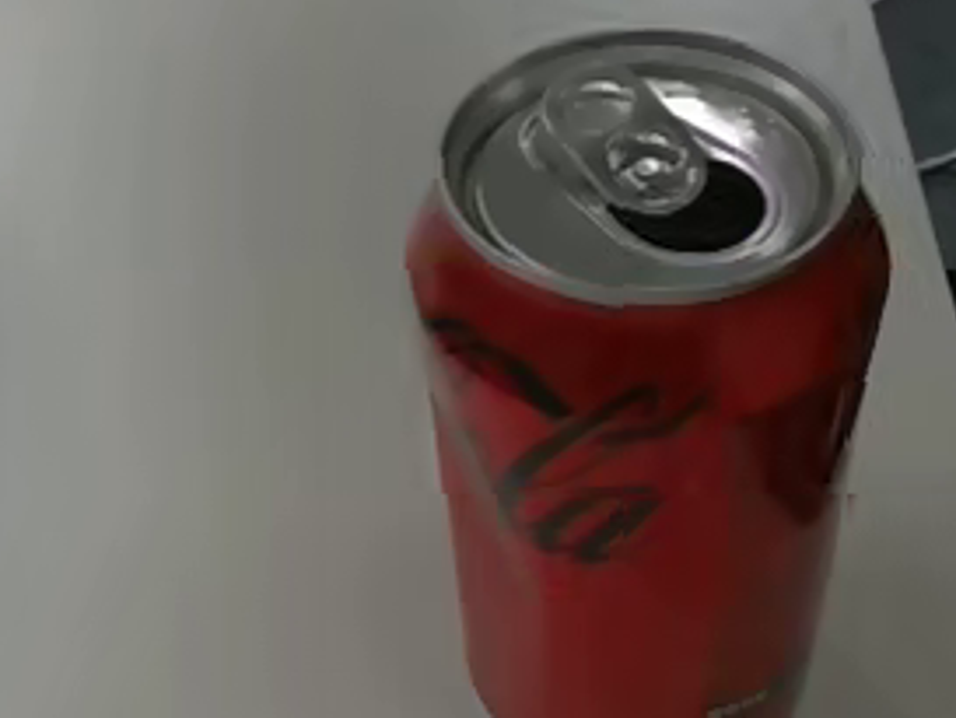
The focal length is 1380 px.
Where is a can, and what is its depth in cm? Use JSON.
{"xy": [653, 334], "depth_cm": 16.5}
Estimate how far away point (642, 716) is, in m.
0.23
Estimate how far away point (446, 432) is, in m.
0.20
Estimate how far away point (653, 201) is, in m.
0.18
